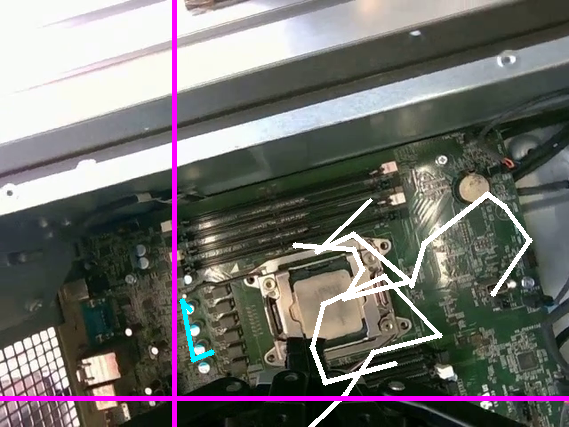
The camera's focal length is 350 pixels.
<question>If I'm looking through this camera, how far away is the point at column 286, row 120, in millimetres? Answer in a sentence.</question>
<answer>The camera is 94 millimeters from the point at column 286, row 120.</answer>
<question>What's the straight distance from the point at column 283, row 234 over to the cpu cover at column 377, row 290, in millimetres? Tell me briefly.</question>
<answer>~73 millimeters</answer>
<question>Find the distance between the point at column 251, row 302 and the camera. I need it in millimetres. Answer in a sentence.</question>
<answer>It's about 243 millimeters away.</answer>
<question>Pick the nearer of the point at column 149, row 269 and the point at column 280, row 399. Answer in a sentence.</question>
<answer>The point at column 280, row 399 is closer to the camera.</answer>
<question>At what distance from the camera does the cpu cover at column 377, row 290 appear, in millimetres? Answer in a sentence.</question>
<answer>The camera is 234 millimeters from the cpu cover at column 377, row 290.</answer>
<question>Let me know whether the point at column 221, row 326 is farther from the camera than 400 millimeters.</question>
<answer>Nope.</answer>
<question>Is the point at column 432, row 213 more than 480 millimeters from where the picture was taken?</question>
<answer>Nope.</answer>
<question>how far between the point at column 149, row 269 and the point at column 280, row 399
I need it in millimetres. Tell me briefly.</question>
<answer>roughly 175 millimeters</answer>
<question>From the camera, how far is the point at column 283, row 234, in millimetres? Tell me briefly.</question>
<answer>241 millimeters or so.</answer>
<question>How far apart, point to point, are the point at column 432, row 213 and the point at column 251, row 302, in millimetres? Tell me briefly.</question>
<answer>Around 138 millimeters, point to point.</answer>
